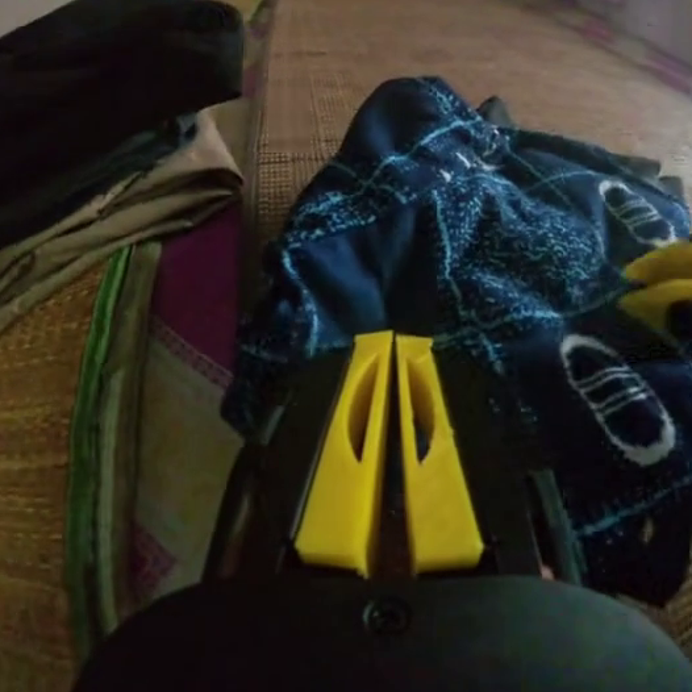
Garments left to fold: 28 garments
Operator: how far away is the point at (173, 529) from the camera in this shot
Robot: 9.2in.
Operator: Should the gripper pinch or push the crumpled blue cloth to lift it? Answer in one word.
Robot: Pinch
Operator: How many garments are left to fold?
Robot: There are 28 garments left to fold.
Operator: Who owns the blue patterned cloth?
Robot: Can't tell from the photo
Operator: I want to know how far the woven mat @ (500, 58) is from the camera.
Robot: 24.6in.
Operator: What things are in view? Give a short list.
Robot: Gripper, patterned cloth, dark and beige fabric, woven mat
